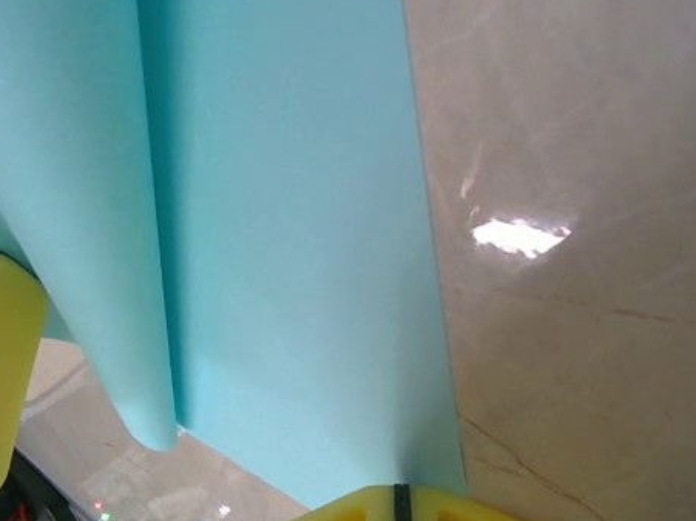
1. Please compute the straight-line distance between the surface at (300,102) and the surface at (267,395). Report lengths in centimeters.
That's roughly 5.7 cm.
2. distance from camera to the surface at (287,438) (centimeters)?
Roughly 10.9 cm from the viewpoint.
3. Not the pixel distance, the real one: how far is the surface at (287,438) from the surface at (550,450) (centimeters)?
Somewhere around 5.6 cm.
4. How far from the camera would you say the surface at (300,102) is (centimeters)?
The depth is 6.8 cm.
